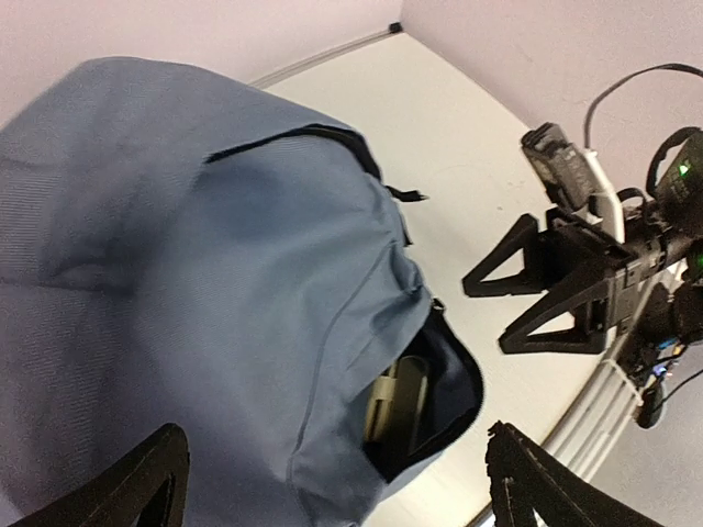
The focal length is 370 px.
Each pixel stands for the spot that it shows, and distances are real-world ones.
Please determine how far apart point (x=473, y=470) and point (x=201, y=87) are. Straight line: 18.4 inches.
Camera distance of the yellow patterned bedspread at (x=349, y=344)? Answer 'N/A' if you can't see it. N/A
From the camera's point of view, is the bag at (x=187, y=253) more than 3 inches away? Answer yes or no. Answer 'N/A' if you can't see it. yes
